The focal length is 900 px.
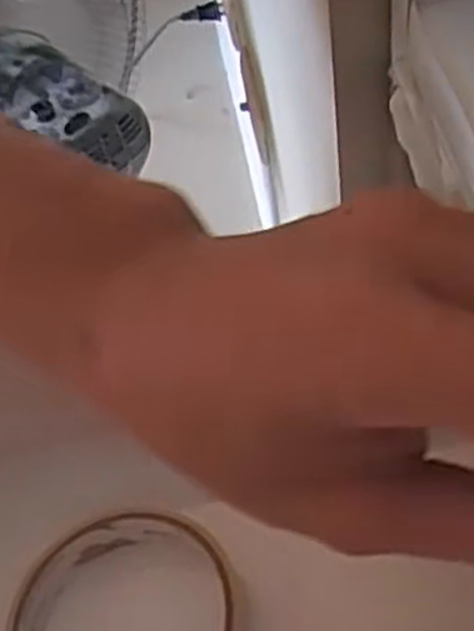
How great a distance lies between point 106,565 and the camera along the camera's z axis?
0.381 m

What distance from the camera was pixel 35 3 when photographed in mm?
777

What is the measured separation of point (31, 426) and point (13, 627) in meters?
0.094

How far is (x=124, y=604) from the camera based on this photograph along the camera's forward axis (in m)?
0.372

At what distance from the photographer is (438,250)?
0.534ft

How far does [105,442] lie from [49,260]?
217 mm

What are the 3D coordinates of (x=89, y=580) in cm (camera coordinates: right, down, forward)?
(-5.9, 10.6, 37.8)

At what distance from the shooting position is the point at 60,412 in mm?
415

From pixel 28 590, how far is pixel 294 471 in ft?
0.680

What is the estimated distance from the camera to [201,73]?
1.117 metres

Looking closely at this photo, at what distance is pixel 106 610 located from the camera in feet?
1.221

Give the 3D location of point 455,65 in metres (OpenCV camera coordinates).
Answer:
(0.067, -0.077, 0.268)

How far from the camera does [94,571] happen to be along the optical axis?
0.380 meters

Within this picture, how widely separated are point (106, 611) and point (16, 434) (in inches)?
3.66

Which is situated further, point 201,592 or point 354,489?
point 201,592

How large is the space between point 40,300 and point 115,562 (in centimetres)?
19.5

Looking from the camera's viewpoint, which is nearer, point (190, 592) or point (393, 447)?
point (393, 447)

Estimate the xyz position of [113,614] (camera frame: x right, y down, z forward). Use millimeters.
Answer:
(-48, 118, 371)

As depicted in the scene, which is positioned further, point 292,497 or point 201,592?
point 201,592

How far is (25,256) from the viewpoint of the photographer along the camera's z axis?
0.221 meters

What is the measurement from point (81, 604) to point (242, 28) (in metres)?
0.768
